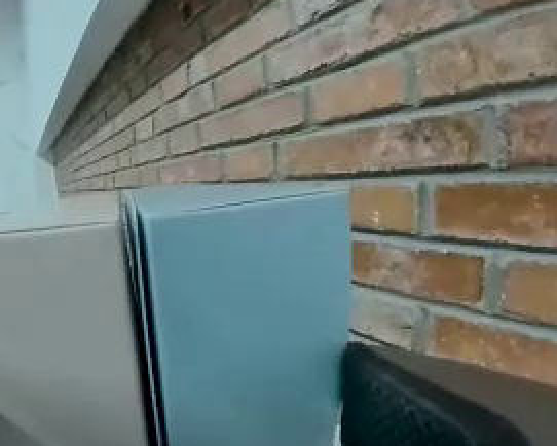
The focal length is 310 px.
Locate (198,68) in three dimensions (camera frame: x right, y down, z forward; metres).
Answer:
(-0.120, -0.265, 0.492)

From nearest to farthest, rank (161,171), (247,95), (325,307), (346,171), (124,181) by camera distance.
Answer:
(325,307), (346,171), (247,95), (161,171), (124,181)

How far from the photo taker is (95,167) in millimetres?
1066

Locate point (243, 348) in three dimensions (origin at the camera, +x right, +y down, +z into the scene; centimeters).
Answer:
(-0.8, 3.5, 8.7)

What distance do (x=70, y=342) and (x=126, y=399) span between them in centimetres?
2.3

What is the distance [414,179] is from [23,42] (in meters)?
3.11

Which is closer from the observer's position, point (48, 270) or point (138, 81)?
point (48, 270)

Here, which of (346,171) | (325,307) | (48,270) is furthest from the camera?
(346,171)

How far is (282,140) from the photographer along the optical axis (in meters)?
0.40

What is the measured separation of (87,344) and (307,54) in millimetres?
371

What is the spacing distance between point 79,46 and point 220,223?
0.76 metres

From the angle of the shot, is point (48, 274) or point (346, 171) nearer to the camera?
point (48, 274)

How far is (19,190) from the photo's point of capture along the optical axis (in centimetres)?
194.3

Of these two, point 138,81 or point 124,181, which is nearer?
point 138,81

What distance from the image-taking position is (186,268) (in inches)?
2.87

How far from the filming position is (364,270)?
1.163ft

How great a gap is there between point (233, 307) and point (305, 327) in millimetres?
27

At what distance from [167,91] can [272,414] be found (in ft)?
2.02

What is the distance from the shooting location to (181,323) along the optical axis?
0.07 meters

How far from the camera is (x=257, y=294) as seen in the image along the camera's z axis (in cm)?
8.7

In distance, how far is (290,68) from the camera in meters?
0.37

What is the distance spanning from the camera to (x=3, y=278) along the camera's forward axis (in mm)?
53

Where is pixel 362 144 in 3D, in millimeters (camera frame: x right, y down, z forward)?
(87, -76, 332)
